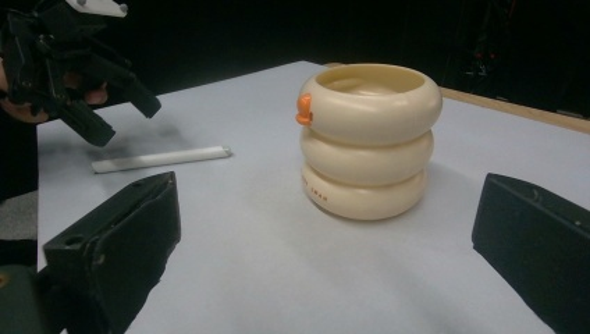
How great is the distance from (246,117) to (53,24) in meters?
0.23

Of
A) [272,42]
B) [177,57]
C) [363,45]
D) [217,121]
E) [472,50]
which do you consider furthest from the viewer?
[472,50]

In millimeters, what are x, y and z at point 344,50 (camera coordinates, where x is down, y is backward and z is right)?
(-610, -1589, 263)

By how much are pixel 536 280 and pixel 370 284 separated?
0.13m

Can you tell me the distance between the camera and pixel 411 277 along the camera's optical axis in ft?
0.62

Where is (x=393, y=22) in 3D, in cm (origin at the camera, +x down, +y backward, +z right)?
(-68.0, -142.4, 46.6)

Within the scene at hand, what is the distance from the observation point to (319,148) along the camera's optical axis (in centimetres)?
21.4

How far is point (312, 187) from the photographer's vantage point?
24.0 centimetres

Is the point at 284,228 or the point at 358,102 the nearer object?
the point at 358,102

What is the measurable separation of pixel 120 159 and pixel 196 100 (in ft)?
0.68

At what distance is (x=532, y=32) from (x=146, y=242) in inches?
79.10

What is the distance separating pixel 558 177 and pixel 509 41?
1.79m

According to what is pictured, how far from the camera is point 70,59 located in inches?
11.35

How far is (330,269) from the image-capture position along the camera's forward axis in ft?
0.65

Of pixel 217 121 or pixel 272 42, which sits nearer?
pixel 217 121

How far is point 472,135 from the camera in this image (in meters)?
0.34

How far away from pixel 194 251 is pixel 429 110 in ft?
0.62

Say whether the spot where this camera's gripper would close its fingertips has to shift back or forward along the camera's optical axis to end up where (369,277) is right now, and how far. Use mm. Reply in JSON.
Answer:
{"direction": "forward", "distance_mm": 80}

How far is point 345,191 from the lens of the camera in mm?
220

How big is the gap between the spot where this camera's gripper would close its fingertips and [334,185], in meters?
0.11

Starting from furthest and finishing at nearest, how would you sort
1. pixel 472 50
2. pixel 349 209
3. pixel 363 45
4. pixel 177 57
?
pixel 472 50 → pixel 363 45 → pixel 177 57 → pixel 349 209

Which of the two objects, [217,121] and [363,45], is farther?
[363,45]

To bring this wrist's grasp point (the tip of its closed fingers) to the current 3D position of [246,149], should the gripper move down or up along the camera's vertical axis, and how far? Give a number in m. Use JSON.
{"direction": "up", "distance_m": 0.026}

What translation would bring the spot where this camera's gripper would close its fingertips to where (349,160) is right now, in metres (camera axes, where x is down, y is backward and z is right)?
(-0.011, -0.092, 0.029)

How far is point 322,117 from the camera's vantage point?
0.20 m

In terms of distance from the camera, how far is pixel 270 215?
9.80 inches

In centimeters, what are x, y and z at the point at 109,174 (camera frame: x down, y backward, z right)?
(0.8, -31.8, -19.6)
